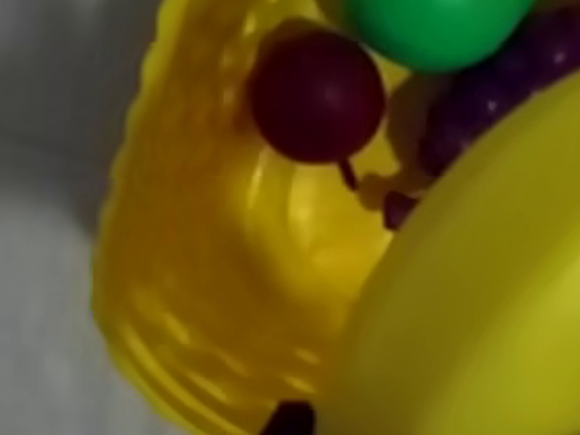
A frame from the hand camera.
Q1. From this vantage point, how far off is point <363, 106> (cm)? Return JSON.
A1. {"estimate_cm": 29.2}

Q2. What is the distance between the camera and the yellow basket seen at <156, 257> (cm)? Return JSON.
A2. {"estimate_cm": 26.6}

Q3. Has point <386, 83> got more than 48 cm of space between it and the camera? Return JSON.
A3. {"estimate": false}

